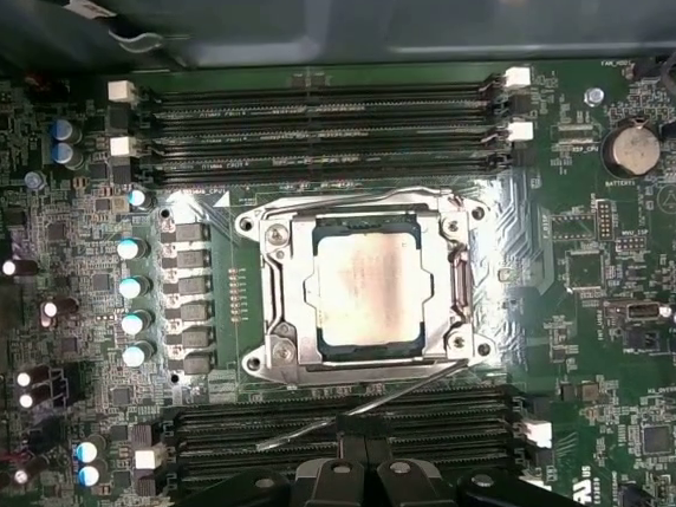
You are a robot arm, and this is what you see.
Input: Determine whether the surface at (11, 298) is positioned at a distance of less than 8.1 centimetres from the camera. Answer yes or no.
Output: no
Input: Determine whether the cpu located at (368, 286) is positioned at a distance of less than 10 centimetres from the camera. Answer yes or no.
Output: no
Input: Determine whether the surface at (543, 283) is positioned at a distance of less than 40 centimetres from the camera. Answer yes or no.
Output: yes
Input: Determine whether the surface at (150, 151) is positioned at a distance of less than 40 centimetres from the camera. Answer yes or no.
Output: yes
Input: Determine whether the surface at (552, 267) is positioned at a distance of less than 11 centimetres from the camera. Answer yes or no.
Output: no
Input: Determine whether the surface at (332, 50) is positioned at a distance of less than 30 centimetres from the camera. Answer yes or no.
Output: yes
